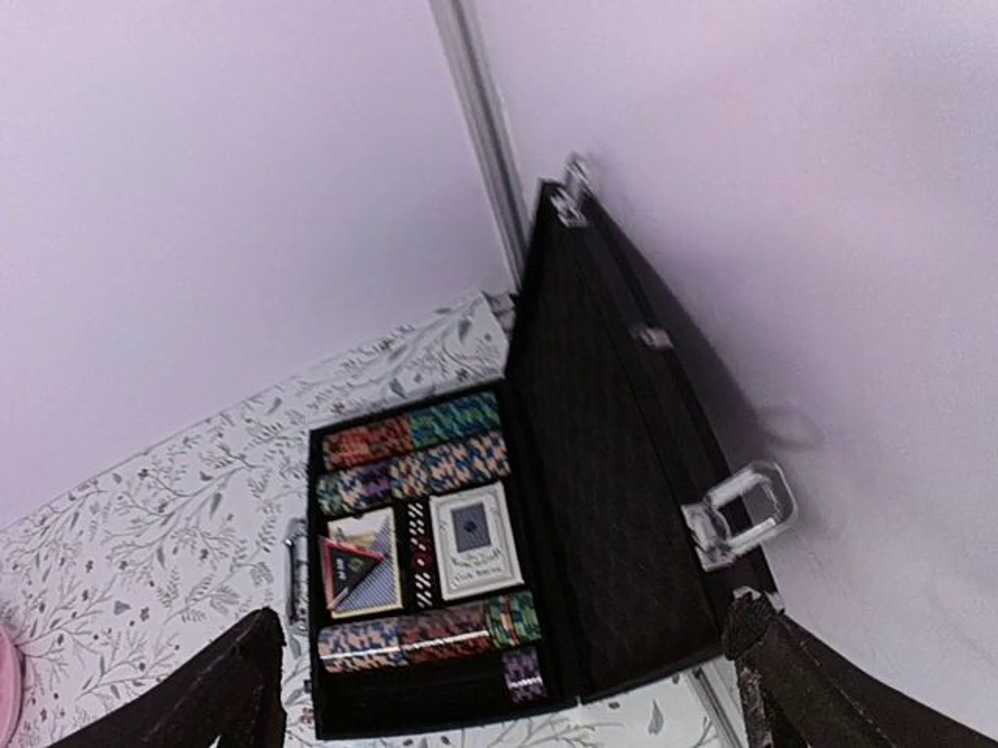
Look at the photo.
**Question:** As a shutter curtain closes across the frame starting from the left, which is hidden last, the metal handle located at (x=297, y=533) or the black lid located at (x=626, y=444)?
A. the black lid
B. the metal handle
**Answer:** A

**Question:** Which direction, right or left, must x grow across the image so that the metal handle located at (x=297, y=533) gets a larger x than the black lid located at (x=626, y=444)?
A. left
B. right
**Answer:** A

